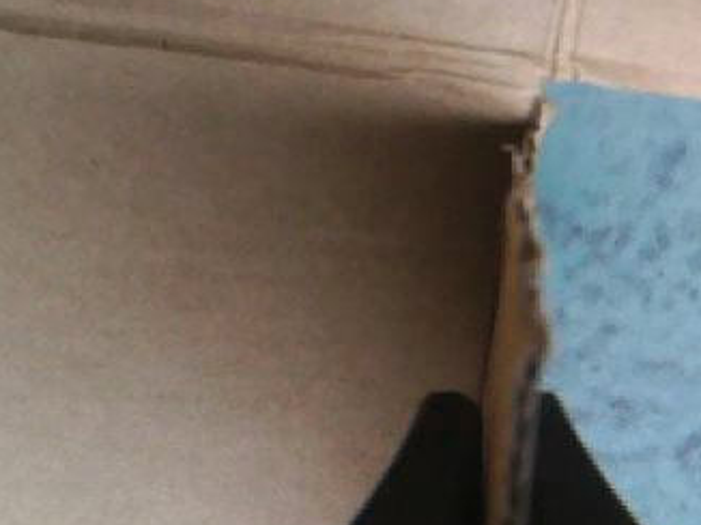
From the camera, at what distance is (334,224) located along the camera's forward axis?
14.7cm

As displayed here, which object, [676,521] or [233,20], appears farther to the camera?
[676,521]

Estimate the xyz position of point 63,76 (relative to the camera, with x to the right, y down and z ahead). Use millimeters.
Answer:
(-35, -23, 135)

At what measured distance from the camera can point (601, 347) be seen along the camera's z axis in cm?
15.8

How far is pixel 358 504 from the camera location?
0.531ft

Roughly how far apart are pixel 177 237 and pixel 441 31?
44mm

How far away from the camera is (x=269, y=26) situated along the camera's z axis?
13.7 cm

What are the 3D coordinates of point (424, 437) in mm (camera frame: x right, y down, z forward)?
(7, 17, 106)

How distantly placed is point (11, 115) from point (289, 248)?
0.126 feet

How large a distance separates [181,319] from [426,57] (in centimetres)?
4.8

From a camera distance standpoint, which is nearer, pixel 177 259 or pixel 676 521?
pixel 177 259

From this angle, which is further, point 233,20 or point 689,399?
point 689,399

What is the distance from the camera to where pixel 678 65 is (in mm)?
147

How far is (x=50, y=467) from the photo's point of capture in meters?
0.152

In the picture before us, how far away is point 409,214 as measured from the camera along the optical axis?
14.8 cm

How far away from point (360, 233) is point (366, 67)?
0.91 inches

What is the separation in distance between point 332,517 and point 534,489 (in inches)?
2.77

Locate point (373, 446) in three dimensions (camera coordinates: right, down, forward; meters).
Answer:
(0.003, 0.027, 0.159)

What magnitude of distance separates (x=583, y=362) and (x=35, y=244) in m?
0.079

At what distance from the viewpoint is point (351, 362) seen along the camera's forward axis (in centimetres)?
15.4

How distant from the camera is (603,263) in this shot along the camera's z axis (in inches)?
6.05
